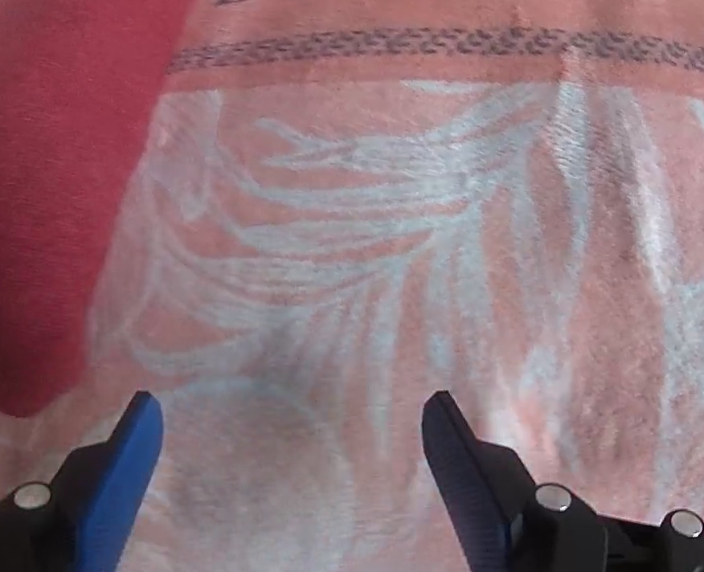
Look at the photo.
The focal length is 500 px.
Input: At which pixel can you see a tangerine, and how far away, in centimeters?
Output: tangerine not found
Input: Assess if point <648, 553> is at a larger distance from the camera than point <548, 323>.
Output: nope
